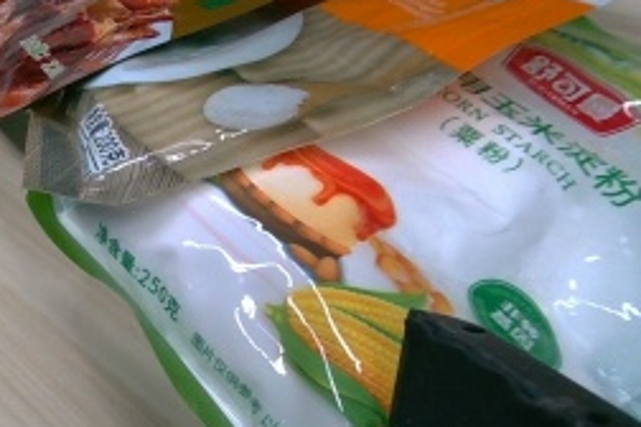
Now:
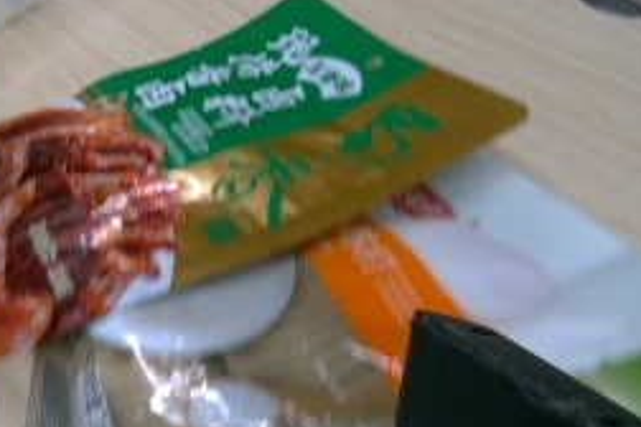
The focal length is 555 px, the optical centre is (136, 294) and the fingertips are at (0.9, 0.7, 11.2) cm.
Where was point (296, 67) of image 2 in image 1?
out of view
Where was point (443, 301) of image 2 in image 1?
out of view
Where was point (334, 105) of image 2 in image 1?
out of view
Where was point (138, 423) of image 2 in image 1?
[149, 128]
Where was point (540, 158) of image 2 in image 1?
out of view
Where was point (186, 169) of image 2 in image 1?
out of view
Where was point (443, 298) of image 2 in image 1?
out of view
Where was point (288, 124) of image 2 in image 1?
out of view
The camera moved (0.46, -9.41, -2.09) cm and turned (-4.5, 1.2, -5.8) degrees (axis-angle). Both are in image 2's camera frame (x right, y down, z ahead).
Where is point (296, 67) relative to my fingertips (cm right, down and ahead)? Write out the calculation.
Match in image 1: out of view, so can't triangulate
Estimated depth ~ 27.0 cm
Right of the camera ~ 7.8 cm
Down from the camera ~ -11.2 cm
Offset = (right, down, depth) - fingertips = (7.8, -11.2, 27.0) - (0.9, 0.7, 11.2) = (6.9, -11.9, 15.8) cm
Between the fingers? no
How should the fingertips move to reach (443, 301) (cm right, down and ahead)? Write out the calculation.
Match in image 1: out of view, so can't triangulate
Estimated depth ~ 18.2 cm
Right of the camera = (x - centre x) * depth / focal length = (443 - 136) * 18.2 / 555 = 10.1 cm
Down from the camera = (y - centre y) * depth / focal length = (301 - 294) * 18.2 / 555 = 0.2 cm
Offset = (right, down, depth) - fingertips = (10.1, 0.2, 18.2) - (0.9, 0.7, 11.2) = (9.2, -0.5, 7.0) cm
Between the fingers? no
